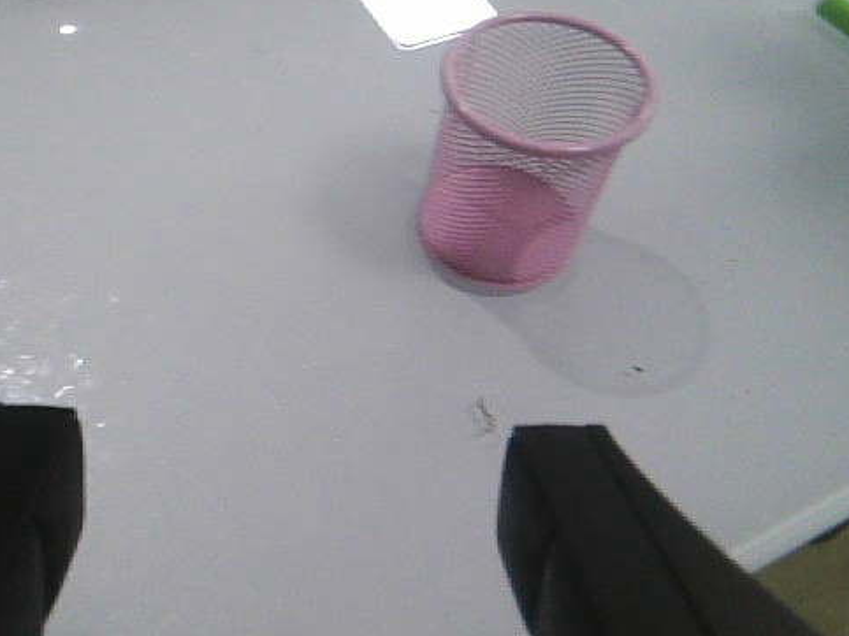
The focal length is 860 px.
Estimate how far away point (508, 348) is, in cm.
39.7
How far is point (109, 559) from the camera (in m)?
0.34
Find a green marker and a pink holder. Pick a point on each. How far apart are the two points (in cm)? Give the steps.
Green marker: pixel (839, 11), depth ≈ 53.6 cm
Pink holder: pixel (551, 93), depth ≈ 40.3 cm
Offset in the image plane ≈ 22.9 cm
Depth offset = 53.6 − 40.3 = 13.3 cm
Straight-line distance = √(offset in the image plane² + depth offset²) = √(22.9² + 13.3²) = 26.5 cm
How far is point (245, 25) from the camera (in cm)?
53.2
